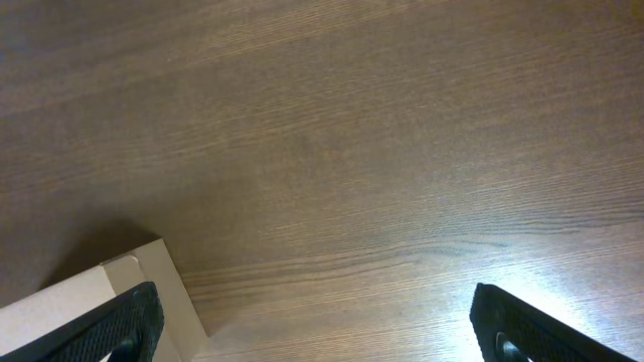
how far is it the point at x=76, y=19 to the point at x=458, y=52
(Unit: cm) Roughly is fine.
45 cm
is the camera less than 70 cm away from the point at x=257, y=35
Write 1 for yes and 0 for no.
1
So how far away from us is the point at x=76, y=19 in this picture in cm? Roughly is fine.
39 cm
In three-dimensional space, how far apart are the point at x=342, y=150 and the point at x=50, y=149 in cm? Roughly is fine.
36 cm
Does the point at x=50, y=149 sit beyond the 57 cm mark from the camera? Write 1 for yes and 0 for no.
0
